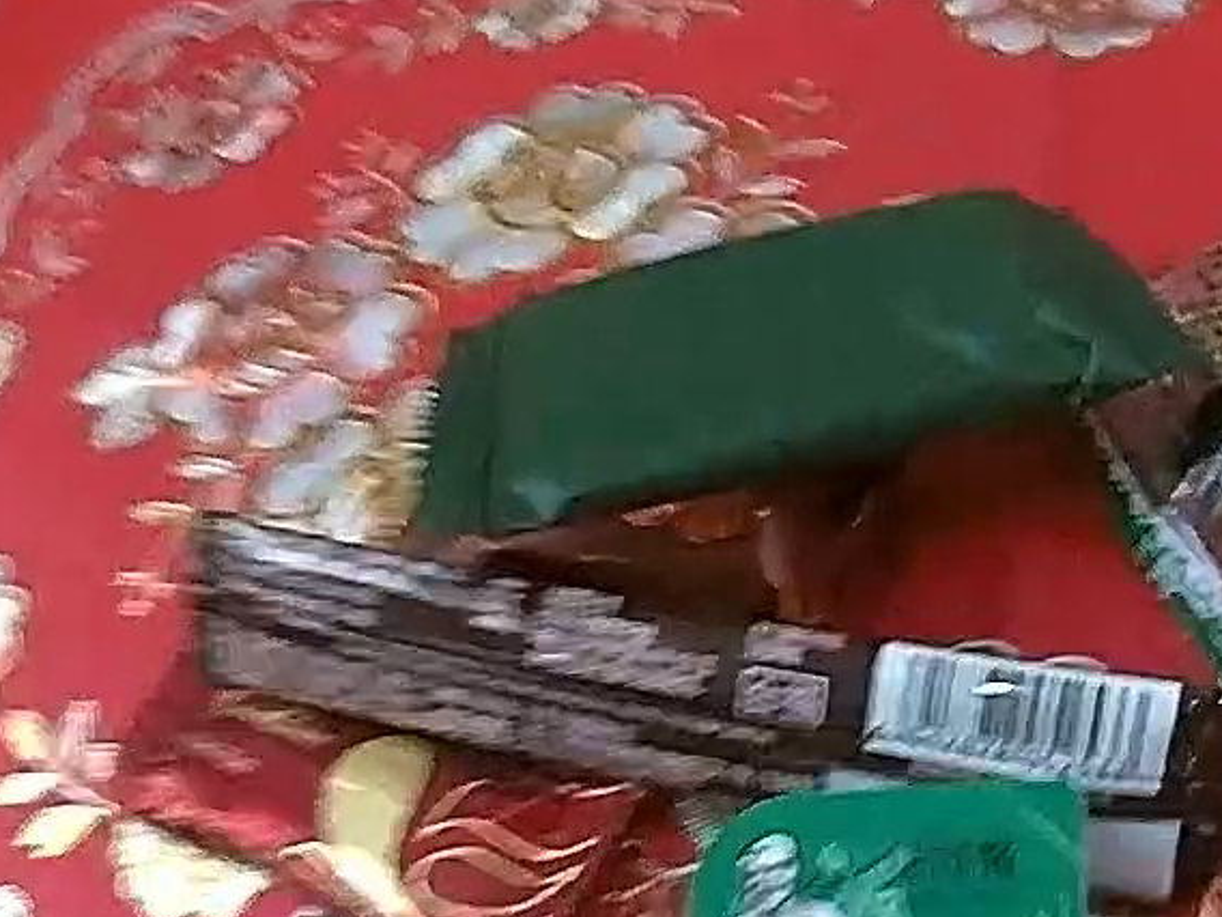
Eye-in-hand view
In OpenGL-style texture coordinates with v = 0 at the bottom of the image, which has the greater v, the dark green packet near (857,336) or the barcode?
The dark green packet
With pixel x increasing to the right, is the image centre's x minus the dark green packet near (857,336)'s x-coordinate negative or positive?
Negative
